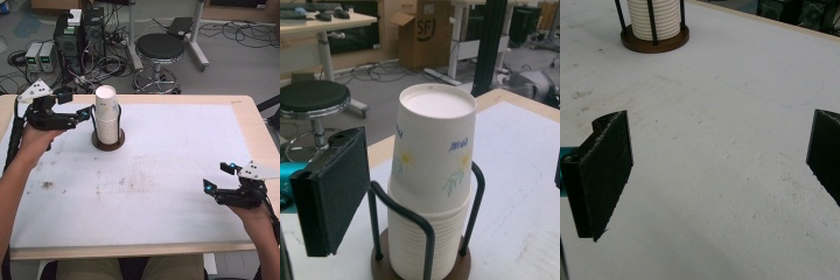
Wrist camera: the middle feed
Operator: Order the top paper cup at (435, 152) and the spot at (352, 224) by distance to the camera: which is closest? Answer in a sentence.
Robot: The top paper cup at (435, 152) is closer.
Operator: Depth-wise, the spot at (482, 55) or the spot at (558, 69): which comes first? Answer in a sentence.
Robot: The spot at (482, 55) is in front.
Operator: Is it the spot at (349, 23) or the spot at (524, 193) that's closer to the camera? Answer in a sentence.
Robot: The spot at (524, 193) is closest.
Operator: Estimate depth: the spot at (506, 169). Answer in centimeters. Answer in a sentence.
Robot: That's 41.4 cm.
